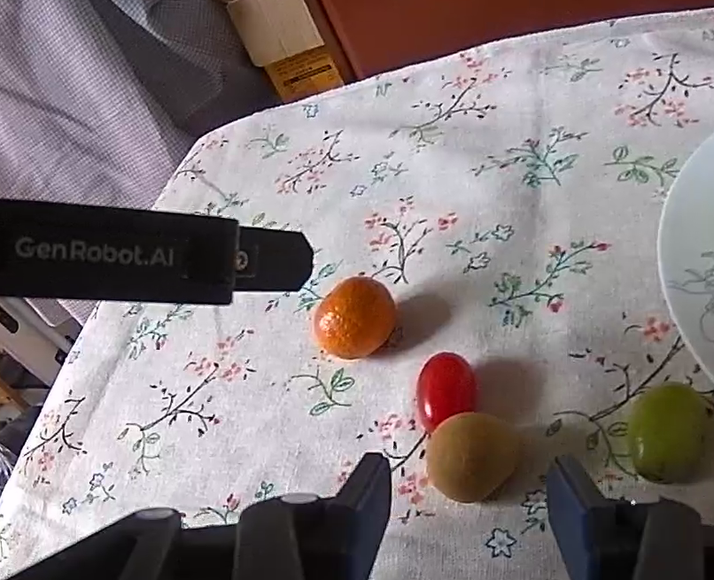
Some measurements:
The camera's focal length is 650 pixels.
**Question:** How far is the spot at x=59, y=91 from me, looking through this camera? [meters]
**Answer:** 0.564 meters.

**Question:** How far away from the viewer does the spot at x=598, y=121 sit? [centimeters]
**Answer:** 31.0 centimeters.

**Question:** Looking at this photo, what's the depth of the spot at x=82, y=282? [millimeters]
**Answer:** 142 millimeters.

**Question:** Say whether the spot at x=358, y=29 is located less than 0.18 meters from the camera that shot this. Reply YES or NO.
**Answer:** NO.

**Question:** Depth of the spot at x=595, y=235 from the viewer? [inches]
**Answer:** 10.3 inches.

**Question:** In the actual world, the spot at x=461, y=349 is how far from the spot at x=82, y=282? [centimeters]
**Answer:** 15.0 centimeters.

